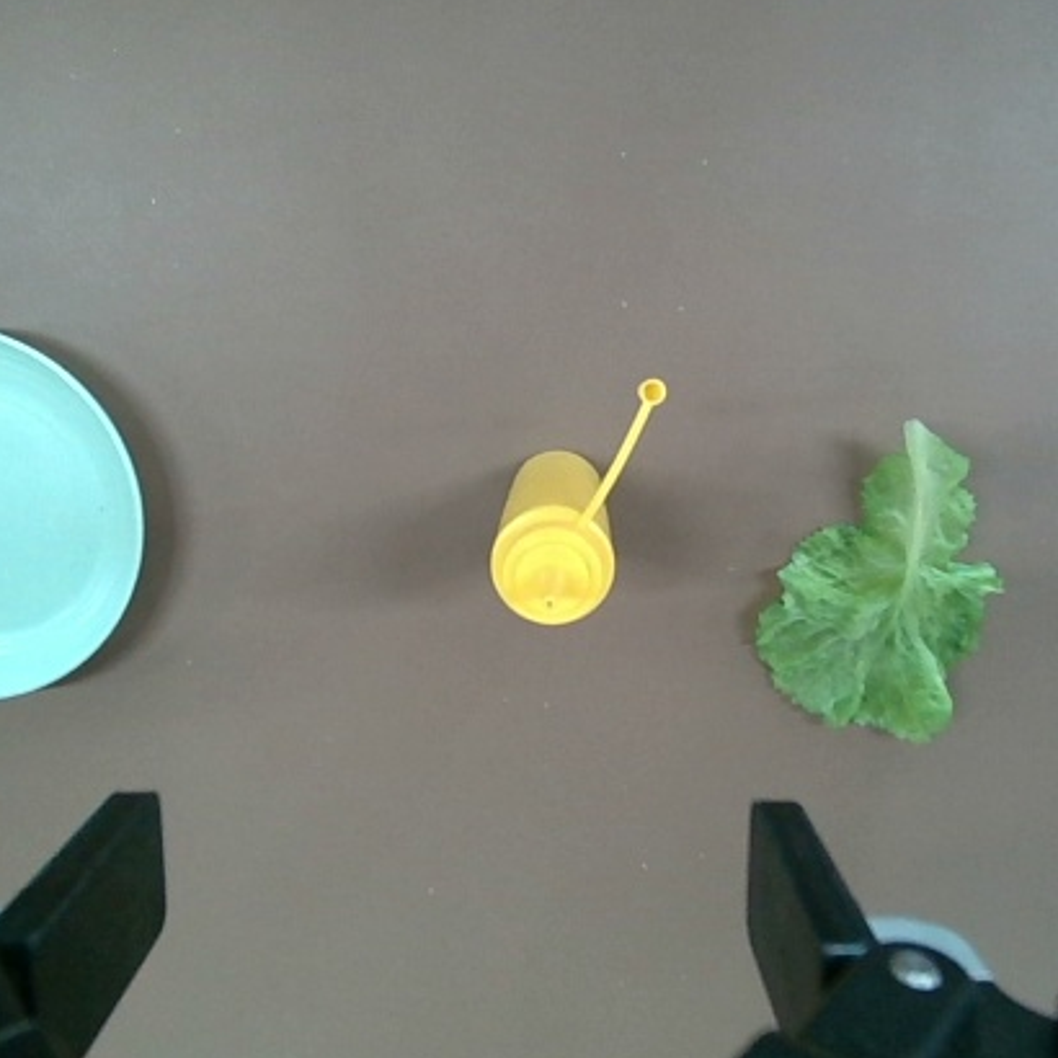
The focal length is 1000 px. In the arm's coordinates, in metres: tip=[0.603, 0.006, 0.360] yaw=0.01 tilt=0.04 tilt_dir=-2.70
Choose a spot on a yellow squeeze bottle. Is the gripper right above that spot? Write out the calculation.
Yellow squeeze bottle: pixel (556, 556)
Spot straight below the gripper: (518, 539)
Offset right in the image ≈ 0.014 m
Offset up in the image ≈ -0.005 m
Image right, in the arm's axes = (cos(yaw), sin(yaw)) = (cos(0.01), sin(0.01)) = (1.000, 0.010)
Image up, in the arm's axes = (-sin(yaw), cos(yaw)) = (-0.010, 1.000)
Move = offset right * image right + offset up * image up = 0.014 * (1.000, 0.010) + (-0.005) * (-0.010, 1.000) = (0.014, -0.005) m
Goal = tip + move = (0.603, 0.006) + (0.014, -0.005) = (0.617, 0.001) m
Distance to move = sqrt(0.014^2 + (-0.005)^2) = 0.015 m
Lined up (within 0.02 m)? 0.015 < 0.02, so yes
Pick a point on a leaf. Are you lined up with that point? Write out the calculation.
Leaf: pixel (865, 633)
Spot straight below the gripper: (518, 539)
Offset right in the image ≈ 0.172 m
Offset up in the image ≈ -0.080 m
Image right, in the arm's axes = (cos(yaw), sin(yaw)) = (cos(0.01), sin(0.01)) = (1.000, 0.010)
Image up, in the arm's axes = (-sin(yaw), cos(yaw)) = (-0.010, 1.000)
Move = offset right * image right + offset up * image up = 0.172 * (1.000, 0.010) + (-0.080) * (-0.010, 1.000) = (0.173, -0.078) m
Goal = tip + move = (0.603, 0.006) + (0.173, -0.078) = (0.776, -0.072) m
Distance to move = sqrt(0.173^2 + (-0.078)^2) = 0.190 m
Lined up (within 0.02 m)? 0.190 >= 0.02, so no
